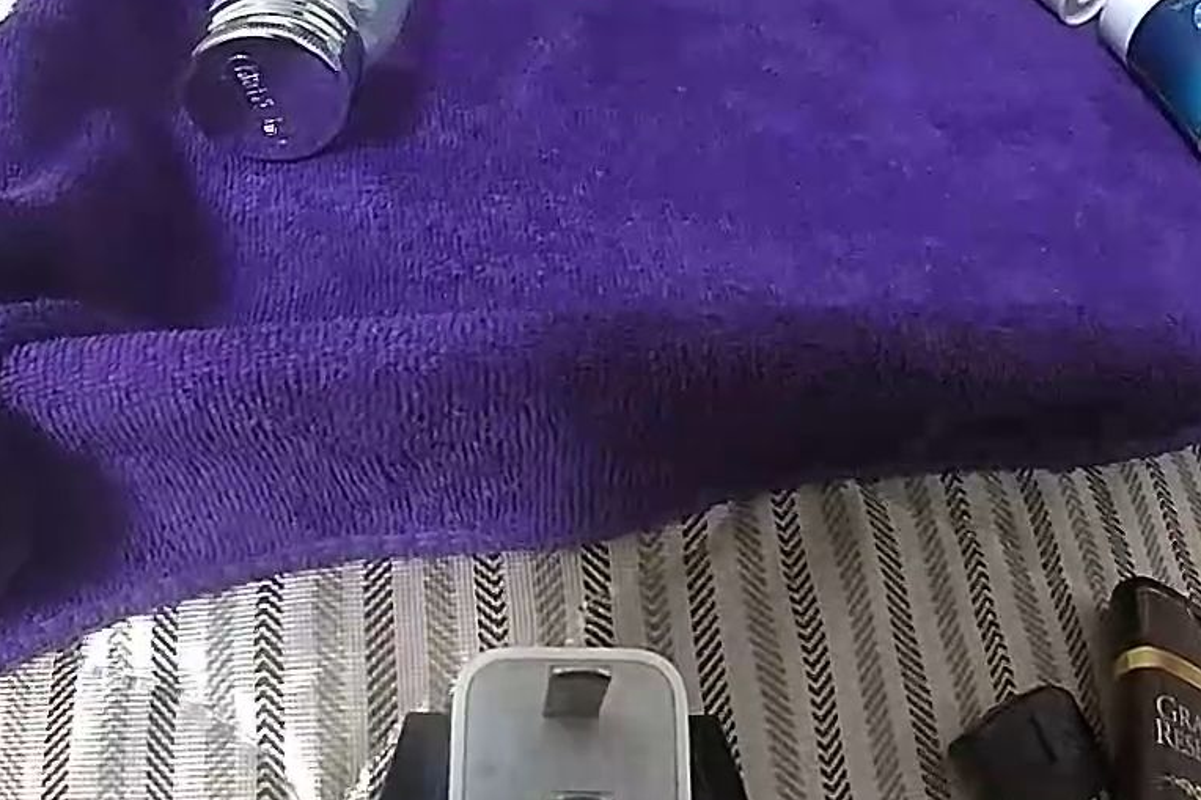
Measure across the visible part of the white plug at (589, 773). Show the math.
Physical span ≈ 2.6 cm
Endpoints: (450, 773), (692, 773)
Apparent span = 692 − 450 = 242 px
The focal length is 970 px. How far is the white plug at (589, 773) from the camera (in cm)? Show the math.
Distance = focal length × physical span / apparent span = 970 × 2.6 / 242 = 10.4 cm
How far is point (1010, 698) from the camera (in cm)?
13.7
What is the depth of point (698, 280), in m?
0.163
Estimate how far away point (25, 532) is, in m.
0.112
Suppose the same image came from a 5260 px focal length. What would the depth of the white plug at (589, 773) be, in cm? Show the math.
Distance = focal length × physical span / apparent span = 5260 × 2.6 / 242 = 56.5 cm
